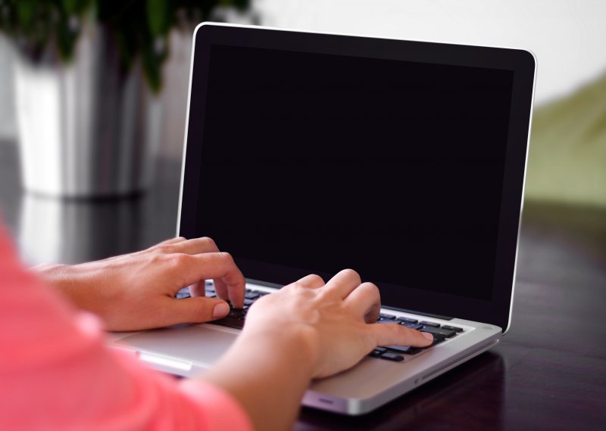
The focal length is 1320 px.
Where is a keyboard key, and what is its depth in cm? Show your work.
Position in the image: (438, 331)
Opposite edges: (421, 328), (455, 334)
Span in pixels = sqrt((455 - 421)^2 + (334 - 328)^2) = 35 px
Physical span ≈ 2.7 cm
Depth = focal length * physical span / span in pixels = 1320 * 2.7 / 35 = 101.8 cm
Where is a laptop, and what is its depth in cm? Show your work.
Position in the image: (355, 189)
Opposite edges: (185, 131), (516, 243)
Span in pixels = sqrt((516 - 185)^2 + (243 - 131)^2) = 349 px
Physical span ≈ 29.4 cm
Depth = focal length * physical span / span in pixels = 1320 * 29.4 / 349 = 111.2 cm
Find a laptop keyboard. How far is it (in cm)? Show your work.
Position in the image: (384, 319)
Opposite edges: (175, 296), (459, 333)
Span in pixels = sqrt((459 - 175)^2 + (333 - 296)^2) = 286 px
Physical span ≈ 22.8 cm
Depth = focal length * physical span / span in pixels = 1320 * 22.8 / 286 = 105.2 cm
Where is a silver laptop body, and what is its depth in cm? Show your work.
Position in the image: (370, 371)
Opposite edges: (195, 374), (491, 48)
Span in pixels = sqrt((491 - 195)^2 + (374 - 48)^2) = 440 px
Physical span ≈ 33.6 cm
Depth = focal length * physical span / span in pixels = 1320 * 33.6 / 440 = 100.8 cm
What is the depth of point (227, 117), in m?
1.181
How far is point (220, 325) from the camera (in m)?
1.041
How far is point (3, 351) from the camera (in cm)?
64.3
